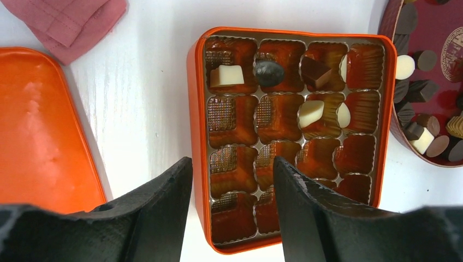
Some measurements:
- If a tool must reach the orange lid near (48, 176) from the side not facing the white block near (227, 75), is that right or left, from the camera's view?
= left
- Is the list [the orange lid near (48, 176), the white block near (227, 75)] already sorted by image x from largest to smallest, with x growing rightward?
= no
